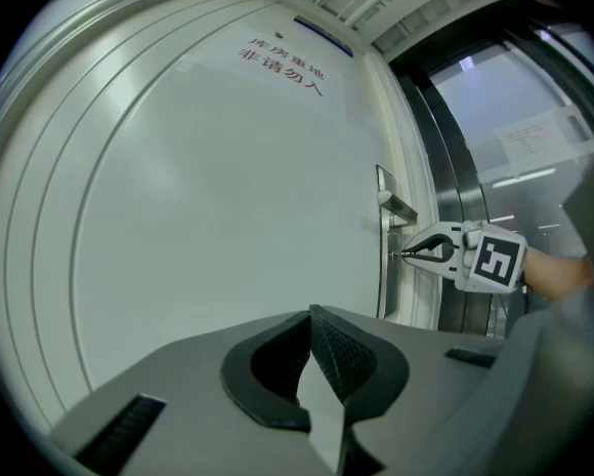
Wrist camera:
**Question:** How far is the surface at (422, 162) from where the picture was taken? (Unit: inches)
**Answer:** It's about 13.7 in away.

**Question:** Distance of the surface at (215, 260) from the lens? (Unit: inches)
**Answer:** Roughly 5.7 in.

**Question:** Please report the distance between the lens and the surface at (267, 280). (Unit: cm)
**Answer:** Approximately 16.7 cm.

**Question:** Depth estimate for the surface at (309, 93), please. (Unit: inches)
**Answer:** 9.1 in from the camera.

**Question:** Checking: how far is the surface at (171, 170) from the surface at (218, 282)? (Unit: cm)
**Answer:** About 12.4 cm, straight-line.

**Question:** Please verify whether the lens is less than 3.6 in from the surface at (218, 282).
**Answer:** no

